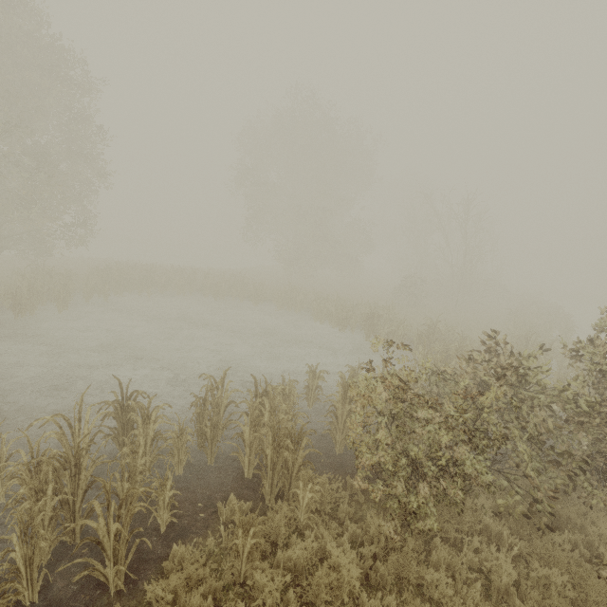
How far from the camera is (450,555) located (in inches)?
206

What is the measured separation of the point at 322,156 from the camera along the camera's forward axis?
30719mm

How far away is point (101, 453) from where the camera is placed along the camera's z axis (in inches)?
263

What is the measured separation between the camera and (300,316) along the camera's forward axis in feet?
67.7

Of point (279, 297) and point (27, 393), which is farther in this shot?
point (279, 297)

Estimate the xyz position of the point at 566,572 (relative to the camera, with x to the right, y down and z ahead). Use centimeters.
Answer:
(412, 421, 475)

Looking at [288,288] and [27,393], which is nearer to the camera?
[27,393]

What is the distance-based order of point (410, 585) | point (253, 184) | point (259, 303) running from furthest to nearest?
point (253, 184) > point (259, 303) > point (410, 585)

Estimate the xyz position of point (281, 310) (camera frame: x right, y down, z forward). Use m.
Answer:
(-1.58, 0.51, 21.56)

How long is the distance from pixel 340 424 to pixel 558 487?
456 centimetres

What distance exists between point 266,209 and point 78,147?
15.6m

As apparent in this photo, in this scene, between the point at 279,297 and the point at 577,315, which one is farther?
the point at 577,315

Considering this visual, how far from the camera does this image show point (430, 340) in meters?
15.2

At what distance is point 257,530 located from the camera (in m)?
4.64

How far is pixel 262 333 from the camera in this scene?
16.3m

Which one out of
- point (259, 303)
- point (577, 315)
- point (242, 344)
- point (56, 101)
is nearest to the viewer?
point (242, 344)

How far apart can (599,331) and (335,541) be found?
657 centimetres

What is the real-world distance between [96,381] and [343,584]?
900 centimetres

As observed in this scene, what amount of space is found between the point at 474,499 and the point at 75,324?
1645cm

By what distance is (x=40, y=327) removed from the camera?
1325cm

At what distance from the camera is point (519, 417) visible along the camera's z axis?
5.68m

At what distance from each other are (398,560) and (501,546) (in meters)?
1.99
